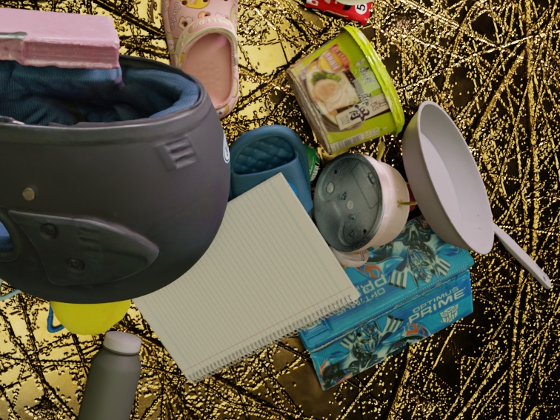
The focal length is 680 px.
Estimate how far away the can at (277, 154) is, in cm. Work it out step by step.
Edge pixels: (230, 152), (317, 155)
True span ≈ 10.8 cm
Span in the image = √((317 - 230)² + (155 - 152)²) = 87 px
Distance from the camera = focal length · true span / span in the image = 680 · 10.8 / 87 = 84.4 cm
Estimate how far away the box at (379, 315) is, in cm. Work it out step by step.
Edge pixels: (302, 342), (470, 254)
True span ≈ 24.4 cm
Span in the image = √((470 - 302)² + (342 - 254)²) = 190 px
Distance from the camera = focal length · true span / span in the image = 680 · 24.4 / 190 = 87.3 cm
